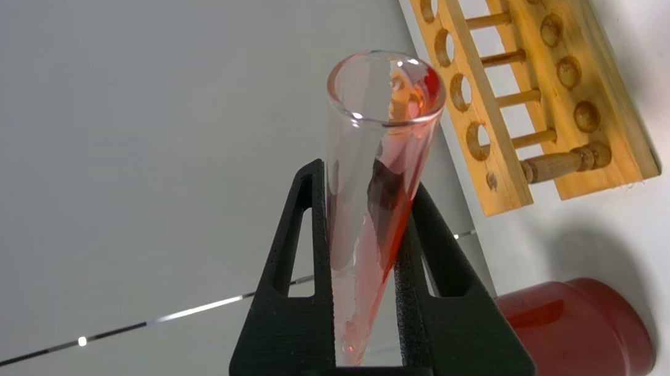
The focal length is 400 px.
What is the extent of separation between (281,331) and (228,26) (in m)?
0.438

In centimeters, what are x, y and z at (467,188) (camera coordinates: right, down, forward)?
(13.8, 0.0, 42.2)

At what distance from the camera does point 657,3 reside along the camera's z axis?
0.202 m

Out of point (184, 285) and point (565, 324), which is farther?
point (184, 285)

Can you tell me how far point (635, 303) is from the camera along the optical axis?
0.842 feet

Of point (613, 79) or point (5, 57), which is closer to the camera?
point (613, 79)

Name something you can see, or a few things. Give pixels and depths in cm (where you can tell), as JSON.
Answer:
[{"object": "tube", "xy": [376, 172]}, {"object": "glossy cup", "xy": [578, 339], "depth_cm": 24.3}, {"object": "rack", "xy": [523, 86], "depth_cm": 28.3}]

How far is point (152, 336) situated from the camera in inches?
14.96

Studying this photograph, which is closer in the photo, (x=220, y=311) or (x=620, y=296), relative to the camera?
(x=620, y=296)

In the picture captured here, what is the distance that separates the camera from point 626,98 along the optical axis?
8.88 inches

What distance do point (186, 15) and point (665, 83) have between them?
431 mm

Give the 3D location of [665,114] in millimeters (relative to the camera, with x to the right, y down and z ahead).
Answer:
(171, -38, 210)

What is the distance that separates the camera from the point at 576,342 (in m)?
0.242

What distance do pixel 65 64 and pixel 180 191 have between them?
186 millimetres

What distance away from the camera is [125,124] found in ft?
1.349

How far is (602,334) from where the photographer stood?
0.807ft

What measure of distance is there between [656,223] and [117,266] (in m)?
0.432

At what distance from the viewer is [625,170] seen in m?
0.225
